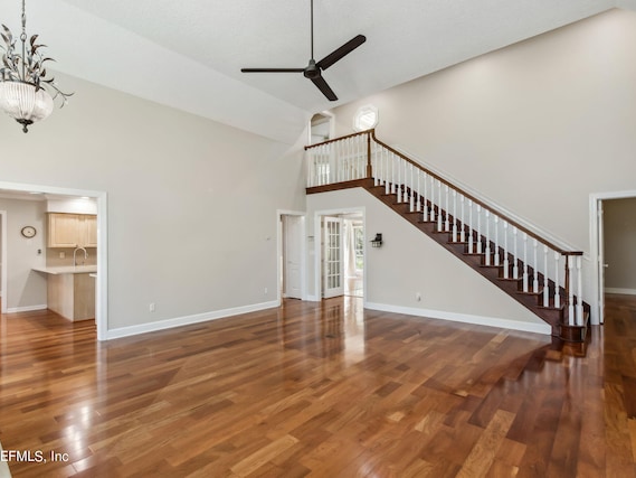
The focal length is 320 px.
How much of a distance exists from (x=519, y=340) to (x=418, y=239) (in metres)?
2.31

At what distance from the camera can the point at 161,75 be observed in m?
4.68

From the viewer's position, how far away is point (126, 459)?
2024 millimetres

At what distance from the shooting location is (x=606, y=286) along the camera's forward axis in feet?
29.0

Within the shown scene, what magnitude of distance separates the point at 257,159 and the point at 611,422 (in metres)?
6.27

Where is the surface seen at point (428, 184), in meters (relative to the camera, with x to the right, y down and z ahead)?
(2.25, -1.12, 6.74)

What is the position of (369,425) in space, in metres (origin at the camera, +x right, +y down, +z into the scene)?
(0.38, 1.41, 2.47)

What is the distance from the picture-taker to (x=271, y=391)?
3.03 m

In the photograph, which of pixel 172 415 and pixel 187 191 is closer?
pixel 172 415

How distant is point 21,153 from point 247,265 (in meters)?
3.85

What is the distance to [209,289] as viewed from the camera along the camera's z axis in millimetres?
5873

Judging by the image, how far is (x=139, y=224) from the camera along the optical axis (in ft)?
16.2

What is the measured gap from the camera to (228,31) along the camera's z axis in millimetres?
4085

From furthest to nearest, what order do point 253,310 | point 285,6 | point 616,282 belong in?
1. point 616,282
2. point 253,310
3. point 285,6

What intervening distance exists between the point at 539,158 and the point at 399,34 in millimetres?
3491

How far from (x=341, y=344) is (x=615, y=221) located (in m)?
8.44

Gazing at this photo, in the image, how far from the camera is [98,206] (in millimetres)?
4559

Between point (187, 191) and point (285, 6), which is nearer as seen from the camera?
point (285, 6)

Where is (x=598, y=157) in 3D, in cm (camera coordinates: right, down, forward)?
(451, -132, 544)

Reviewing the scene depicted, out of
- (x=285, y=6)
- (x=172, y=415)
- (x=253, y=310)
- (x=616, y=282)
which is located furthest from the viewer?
(x=616, y=282)

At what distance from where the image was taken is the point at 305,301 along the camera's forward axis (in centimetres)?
762

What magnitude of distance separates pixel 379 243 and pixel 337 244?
188 centimetres

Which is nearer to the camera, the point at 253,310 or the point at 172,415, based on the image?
the point at 172,415
